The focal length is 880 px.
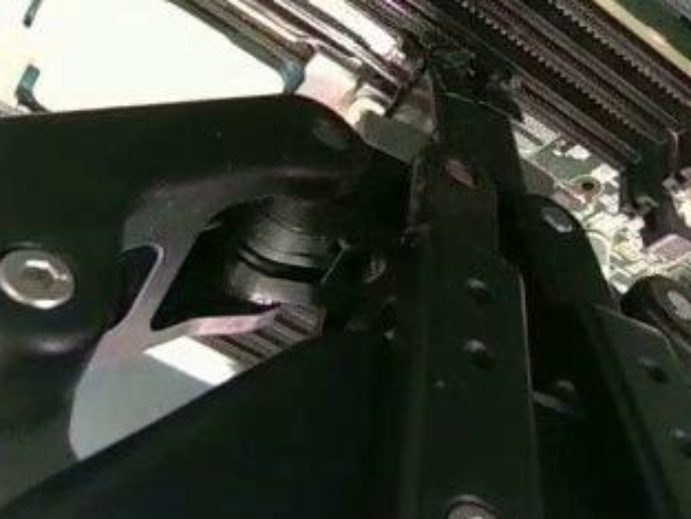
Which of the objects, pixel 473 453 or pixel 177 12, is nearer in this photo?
pixel 473 453

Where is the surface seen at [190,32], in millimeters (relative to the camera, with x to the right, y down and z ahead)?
(-27, -40, 150)

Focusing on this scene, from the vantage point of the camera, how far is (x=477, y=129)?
0.134 m

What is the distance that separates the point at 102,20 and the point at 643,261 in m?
0.117

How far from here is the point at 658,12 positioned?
106mm

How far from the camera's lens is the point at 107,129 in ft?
0.297

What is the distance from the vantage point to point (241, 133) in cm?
10.1

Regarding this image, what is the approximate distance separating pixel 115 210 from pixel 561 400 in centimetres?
5.0

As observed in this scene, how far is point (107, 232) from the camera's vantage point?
8.0cm

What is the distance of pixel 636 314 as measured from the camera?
113mm

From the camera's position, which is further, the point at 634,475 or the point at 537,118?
the point at 537,118

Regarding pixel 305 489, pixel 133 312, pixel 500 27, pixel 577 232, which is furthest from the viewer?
pixel 500 27

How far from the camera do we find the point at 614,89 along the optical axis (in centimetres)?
14.5

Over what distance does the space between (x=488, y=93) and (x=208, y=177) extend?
2.71 inches

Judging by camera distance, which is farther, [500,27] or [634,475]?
[500,27]

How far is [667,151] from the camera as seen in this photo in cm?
14.9

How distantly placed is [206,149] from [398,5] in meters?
0.061

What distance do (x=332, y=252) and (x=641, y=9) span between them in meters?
0.049

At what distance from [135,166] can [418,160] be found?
44 millimetres

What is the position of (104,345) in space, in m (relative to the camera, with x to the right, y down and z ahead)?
(-0.025, 0.009, 0.093)

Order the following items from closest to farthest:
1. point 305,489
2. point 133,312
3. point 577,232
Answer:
point 305,489
point 133,312
point 577,232

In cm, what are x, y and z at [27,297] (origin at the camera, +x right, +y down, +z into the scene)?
(-2.5, 0.3, 7.1)

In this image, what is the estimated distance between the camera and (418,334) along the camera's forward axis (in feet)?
0.268
